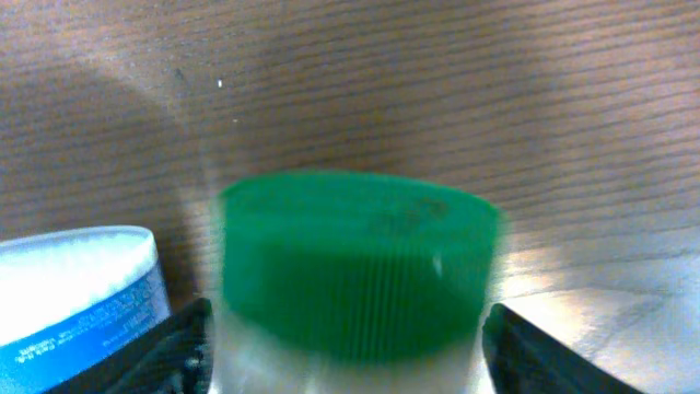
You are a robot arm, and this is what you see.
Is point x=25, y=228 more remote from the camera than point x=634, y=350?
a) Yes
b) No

b) No

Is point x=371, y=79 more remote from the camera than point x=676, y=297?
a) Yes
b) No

b) No

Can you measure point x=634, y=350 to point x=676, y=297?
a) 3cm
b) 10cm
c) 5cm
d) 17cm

a) 3cm

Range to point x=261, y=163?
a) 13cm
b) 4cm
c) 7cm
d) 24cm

a) 13cm

